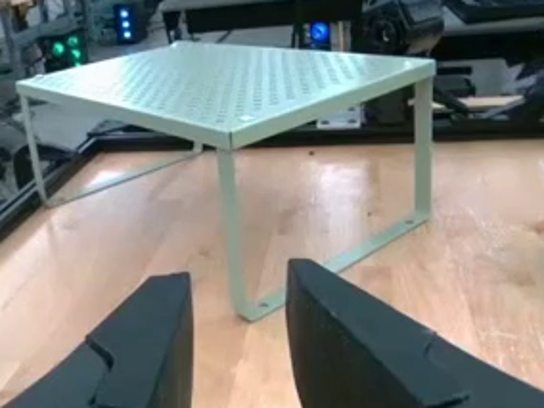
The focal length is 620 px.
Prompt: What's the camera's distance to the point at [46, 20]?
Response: 4.143 meters

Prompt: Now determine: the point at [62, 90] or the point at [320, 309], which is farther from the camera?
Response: the point at [62, 90]

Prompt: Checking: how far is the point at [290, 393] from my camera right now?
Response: 0.360 meters

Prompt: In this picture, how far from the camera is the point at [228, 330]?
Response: 0.419 meters

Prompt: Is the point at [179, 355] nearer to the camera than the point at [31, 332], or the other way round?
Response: the point at [179, 355]

